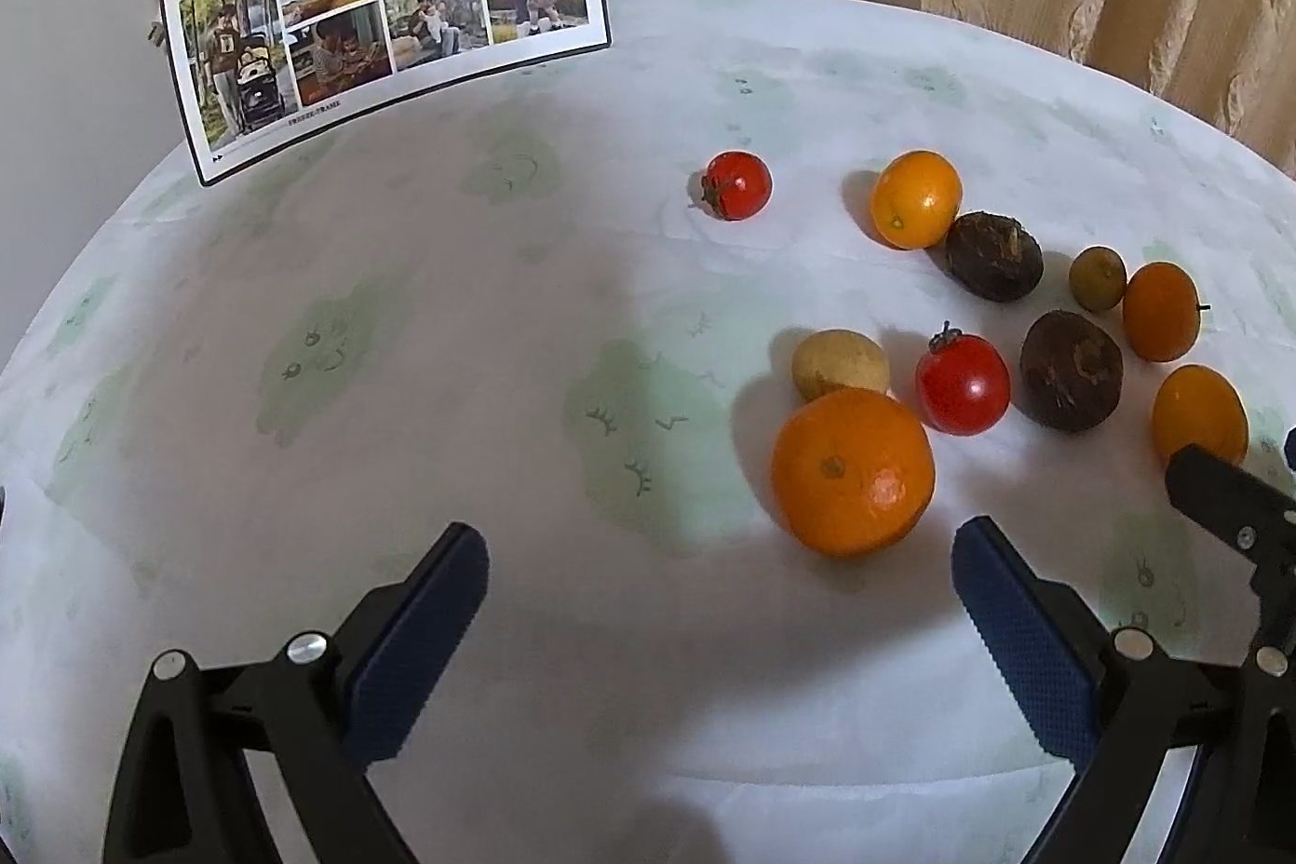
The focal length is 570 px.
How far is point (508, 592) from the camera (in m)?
0.12
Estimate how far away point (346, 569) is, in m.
0.12
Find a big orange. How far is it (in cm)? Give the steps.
Location: (852, 462)
Endpoints: (777, 501), (929, 441)
Size in the image = √((929 − 777)² + (501 − 441)²) = 163 px
Actual size ≈ 3.7 cm
Distance = focal length × actual size / size in the image = 570 × 3.7 / 163 = 12.9 cm
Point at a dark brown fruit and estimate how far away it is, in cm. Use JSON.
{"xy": [1069, 357], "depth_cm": 15.7}
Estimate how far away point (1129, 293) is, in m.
0.18
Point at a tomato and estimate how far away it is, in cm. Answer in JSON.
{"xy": [960, 373], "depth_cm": 14.9}
